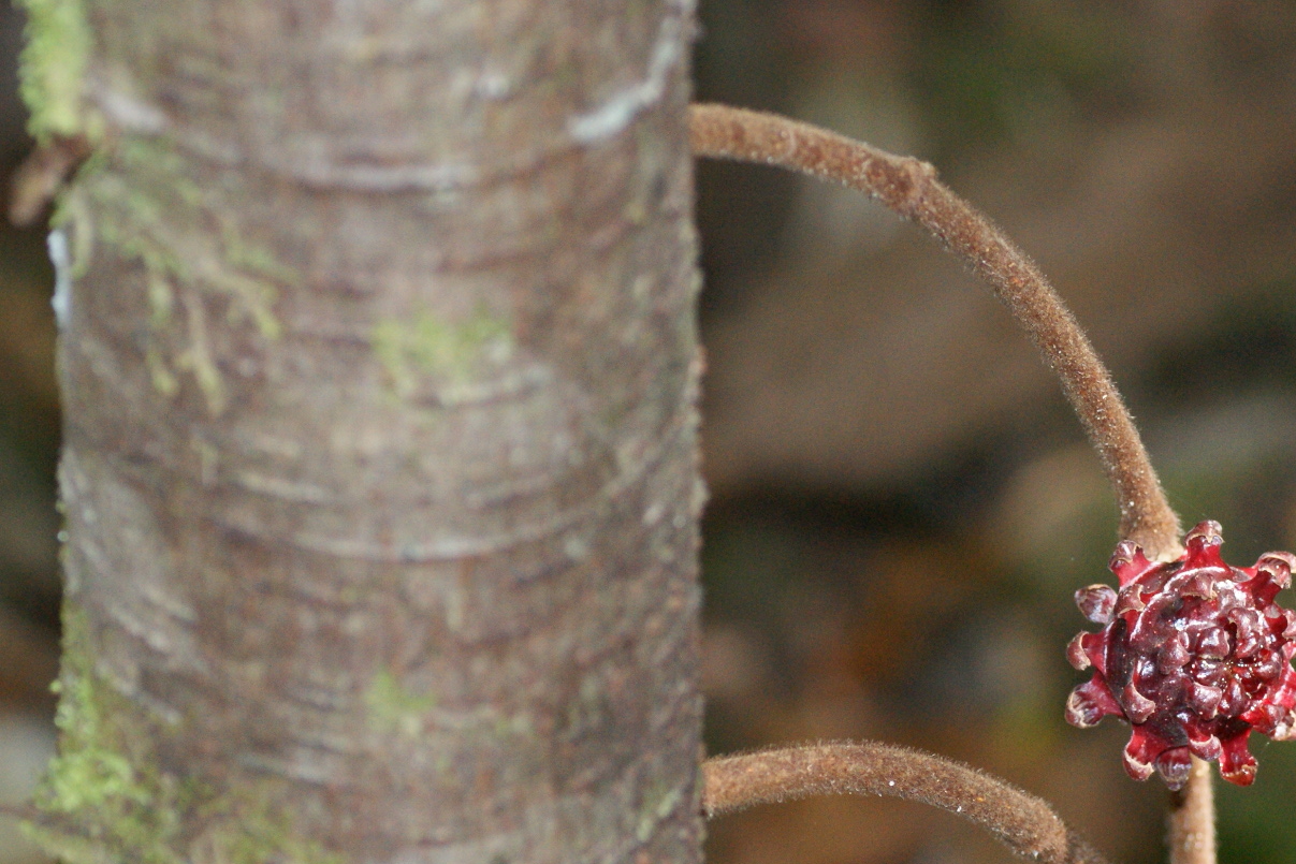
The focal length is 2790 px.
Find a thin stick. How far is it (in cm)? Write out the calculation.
Location: (981, 259)
Opposite edges: (694, 105), (1176, 521)
Apparent size = sqrt((1176 - 694)^2 + (521 - 105)^2) = 637 px
Physical size ≈ 3.6 cm
Distance = focal length * physical size / apparent size = 2790 * 3.6 / 637 = 15.8 cm
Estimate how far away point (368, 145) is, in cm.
12.0
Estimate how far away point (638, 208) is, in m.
0.126
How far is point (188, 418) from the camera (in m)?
0.125
